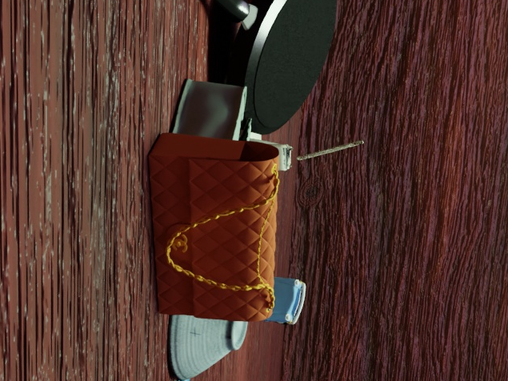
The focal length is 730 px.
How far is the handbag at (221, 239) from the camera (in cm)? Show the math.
Endpoints: (213, 137), (213, 319)
Actual size ≈ 16.3 cm
Size in pixels = 319 - 137 = 182 px
Distance from the camera = focal length × actual size / size in pixels = 730 × 16.3 / 182 = 65.4 cm
